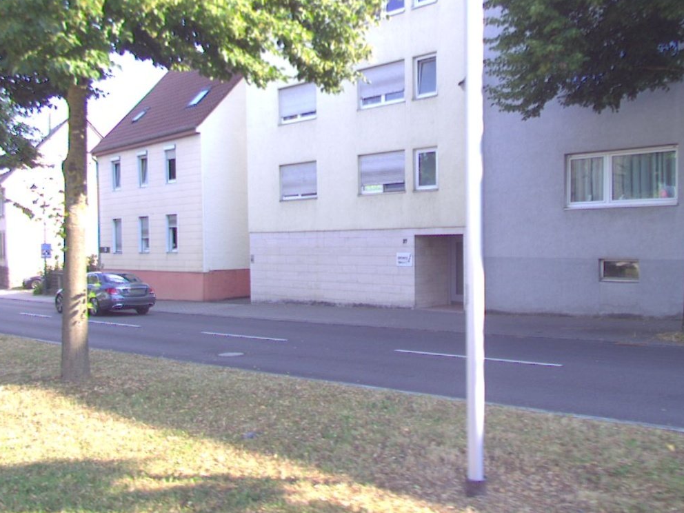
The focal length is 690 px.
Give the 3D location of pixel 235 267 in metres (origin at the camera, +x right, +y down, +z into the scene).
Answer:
(-4.43, 0.47, 28.92)

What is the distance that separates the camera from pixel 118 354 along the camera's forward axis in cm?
1244

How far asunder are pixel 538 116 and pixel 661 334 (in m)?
5.44

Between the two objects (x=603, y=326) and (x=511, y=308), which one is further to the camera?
(x=511, y=308)

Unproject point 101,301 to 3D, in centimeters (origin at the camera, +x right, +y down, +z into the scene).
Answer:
(-769, 142, 2238)

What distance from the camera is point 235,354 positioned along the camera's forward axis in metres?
12.4

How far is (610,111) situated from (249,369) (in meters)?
11.0

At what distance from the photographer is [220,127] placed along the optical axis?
93.5 ft

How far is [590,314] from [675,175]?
3.72 metres

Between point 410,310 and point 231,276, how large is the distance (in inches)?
417

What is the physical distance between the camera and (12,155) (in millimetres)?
17217

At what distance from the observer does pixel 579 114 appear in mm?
16752

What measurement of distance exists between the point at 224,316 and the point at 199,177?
25.3 ft

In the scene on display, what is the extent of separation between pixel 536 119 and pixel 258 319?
9694 millimetres

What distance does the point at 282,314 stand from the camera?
2209cm

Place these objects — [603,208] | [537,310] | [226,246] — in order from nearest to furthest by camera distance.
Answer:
[603,208] < [537,310] < [226,246]

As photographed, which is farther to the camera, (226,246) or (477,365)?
(226,246)

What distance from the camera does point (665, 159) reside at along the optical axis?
617 inches

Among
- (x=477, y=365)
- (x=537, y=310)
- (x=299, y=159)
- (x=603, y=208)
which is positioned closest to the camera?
(x=477, y=365)

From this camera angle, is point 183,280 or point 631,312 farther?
point 183,280

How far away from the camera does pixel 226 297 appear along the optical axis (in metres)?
28.6

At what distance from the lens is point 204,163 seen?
27919 mm

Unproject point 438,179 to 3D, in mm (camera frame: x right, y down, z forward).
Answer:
(2766, -2133, 19642)
